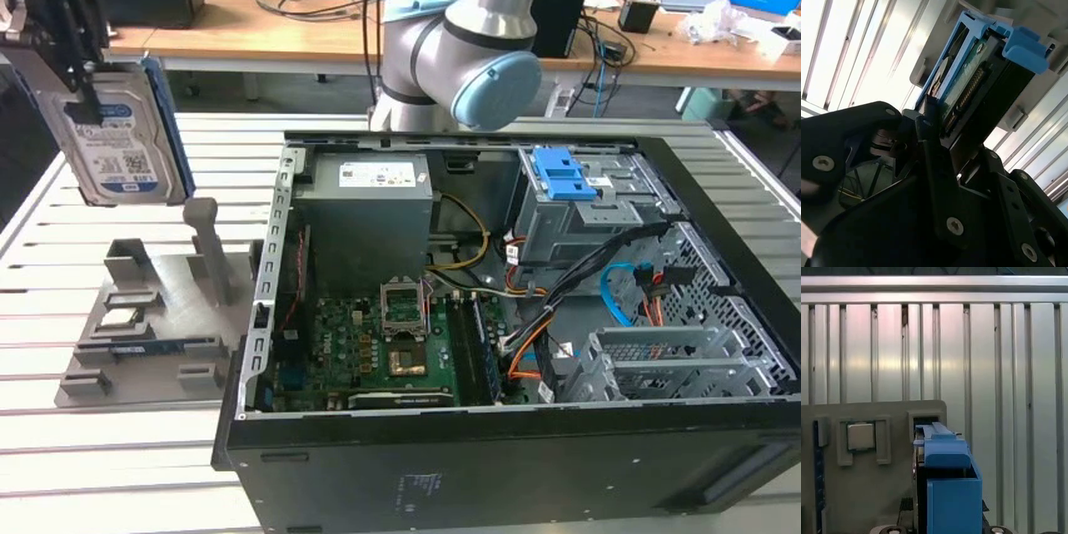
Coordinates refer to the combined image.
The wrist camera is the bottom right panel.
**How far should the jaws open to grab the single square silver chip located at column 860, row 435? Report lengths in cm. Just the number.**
3

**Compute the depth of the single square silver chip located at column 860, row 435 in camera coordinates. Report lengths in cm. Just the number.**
36

